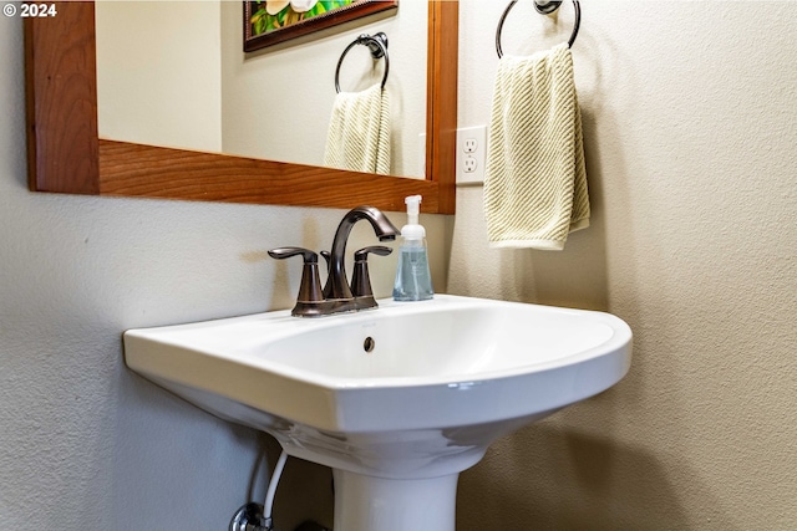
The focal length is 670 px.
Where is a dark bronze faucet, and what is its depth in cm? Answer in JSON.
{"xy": [338, 267], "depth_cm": 108.9}
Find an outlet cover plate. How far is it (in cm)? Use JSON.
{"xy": [470, 153], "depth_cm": 135.5}
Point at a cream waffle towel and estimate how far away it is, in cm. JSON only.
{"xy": [534, 153], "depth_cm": 119.8}
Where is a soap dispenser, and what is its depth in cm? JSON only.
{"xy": [412, 259], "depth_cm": 120.7}
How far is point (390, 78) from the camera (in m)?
1.317
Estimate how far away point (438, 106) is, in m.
1.344
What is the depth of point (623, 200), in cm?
116.2
